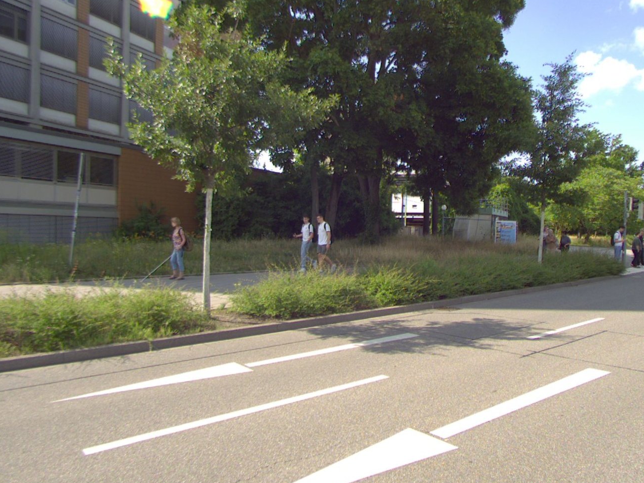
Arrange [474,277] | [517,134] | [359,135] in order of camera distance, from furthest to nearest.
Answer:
1. [359,135]
2. [517,134]
3. [474,277]

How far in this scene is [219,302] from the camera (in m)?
10.0

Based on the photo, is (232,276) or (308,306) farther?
(232,276)

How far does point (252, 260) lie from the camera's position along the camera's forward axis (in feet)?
55.3

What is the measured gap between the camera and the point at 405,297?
402 inches

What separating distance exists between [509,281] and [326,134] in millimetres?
8199

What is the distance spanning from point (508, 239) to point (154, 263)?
20.3 metres

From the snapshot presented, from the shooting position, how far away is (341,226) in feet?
112

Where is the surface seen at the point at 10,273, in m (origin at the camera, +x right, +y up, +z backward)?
(-7.02, -0.70, -11.92)

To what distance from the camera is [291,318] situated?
835cm

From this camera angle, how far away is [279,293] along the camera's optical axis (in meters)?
8.79

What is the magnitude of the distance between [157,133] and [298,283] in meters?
3.72

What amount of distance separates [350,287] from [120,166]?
1843 cm

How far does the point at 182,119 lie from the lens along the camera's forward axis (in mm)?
7093

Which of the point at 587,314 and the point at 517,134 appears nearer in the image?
the point at 587,314

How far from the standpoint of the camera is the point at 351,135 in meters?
16.9

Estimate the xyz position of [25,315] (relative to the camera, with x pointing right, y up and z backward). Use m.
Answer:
(-3.74, -0.91, -6.65)

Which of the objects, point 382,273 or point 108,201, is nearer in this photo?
point 382,273

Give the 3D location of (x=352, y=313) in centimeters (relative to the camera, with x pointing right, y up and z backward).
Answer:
(58, -128, -912)

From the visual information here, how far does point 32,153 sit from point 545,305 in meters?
20.4

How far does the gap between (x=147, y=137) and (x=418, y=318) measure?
554cm

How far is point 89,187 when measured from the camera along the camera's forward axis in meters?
23.5

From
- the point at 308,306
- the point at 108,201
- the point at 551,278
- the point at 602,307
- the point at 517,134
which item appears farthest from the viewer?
the point at 108,201
